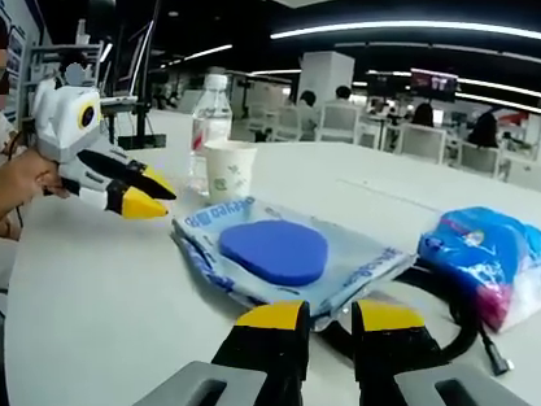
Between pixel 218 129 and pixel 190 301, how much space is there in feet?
0.851

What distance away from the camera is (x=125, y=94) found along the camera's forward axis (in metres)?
0.761

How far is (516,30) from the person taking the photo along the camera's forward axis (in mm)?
2061

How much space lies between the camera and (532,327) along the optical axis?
0.134m

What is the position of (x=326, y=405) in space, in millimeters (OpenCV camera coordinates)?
(23, 109, 117)

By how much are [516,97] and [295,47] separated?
4.385 m

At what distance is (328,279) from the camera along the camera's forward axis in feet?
0.671

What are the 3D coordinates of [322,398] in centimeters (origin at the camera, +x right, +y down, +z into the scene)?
(2.2, 10.8, 12.1)

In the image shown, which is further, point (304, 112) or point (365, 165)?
point (304, 112)

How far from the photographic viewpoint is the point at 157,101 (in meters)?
4.904

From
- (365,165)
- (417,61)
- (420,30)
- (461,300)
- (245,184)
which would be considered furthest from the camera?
(417,61)

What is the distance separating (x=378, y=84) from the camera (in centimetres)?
348.5

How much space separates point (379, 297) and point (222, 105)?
1.078 ft

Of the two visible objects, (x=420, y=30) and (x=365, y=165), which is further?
(x=420, y=30)

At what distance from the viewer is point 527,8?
1.538m

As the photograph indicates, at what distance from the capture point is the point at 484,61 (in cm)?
333.8

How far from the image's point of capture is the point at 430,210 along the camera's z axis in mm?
414

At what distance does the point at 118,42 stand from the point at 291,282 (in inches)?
66.79

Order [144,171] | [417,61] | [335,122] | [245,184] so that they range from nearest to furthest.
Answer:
[144,171], [245,184], [335,122], [417,61]

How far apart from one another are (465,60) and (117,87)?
5308mm

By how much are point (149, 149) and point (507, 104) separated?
540.6 centimetres

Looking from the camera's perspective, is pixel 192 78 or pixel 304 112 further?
pixel 192 78

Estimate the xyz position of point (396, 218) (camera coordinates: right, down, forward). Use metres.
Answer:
(0.184, 0.025, 0.376)
